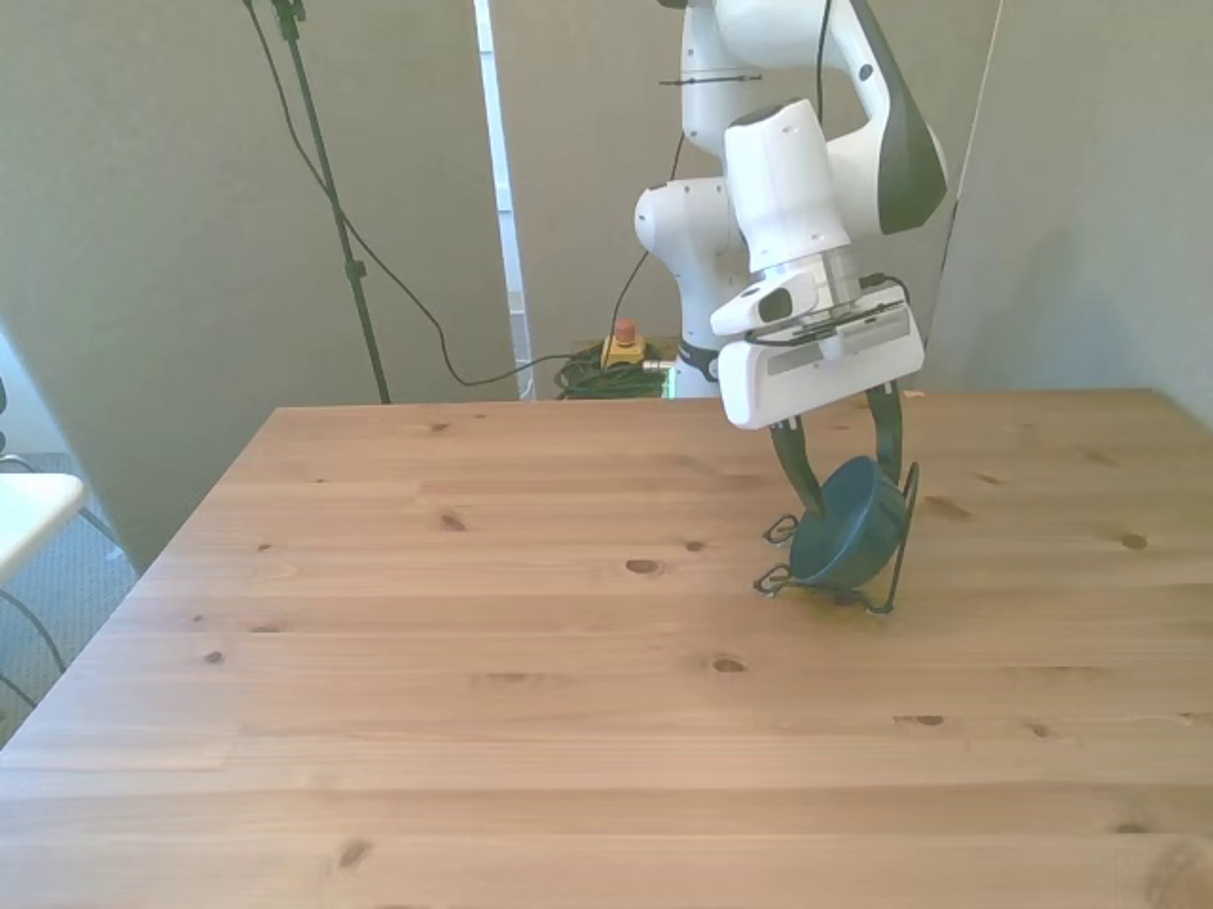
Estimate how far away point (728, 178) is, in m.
0.628
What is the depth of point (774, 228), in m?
0.607
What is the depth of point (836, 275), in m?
0.606
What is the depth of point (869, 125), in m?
0.658
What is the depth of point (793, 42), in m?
0.727
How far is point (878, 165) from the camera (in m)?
0.638
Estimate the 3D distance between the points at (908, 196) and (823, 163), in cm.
9.2
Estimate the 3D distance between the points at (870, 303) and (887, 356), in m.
0.049
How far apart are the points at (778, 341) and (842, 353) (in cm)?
7.0
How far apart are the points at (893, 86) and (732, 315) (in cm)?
26.5
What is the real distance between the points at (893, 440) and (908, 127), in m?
0.266
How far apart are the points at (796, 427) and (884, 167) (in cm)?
23.3
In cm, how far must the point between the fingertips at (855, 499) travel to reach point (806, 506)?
5.0
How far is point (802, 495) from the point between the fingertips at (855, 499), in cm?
5.6
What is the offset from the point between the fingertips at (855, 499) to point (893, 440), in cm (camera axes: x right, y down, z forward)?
3.4, -5.3, -0.1
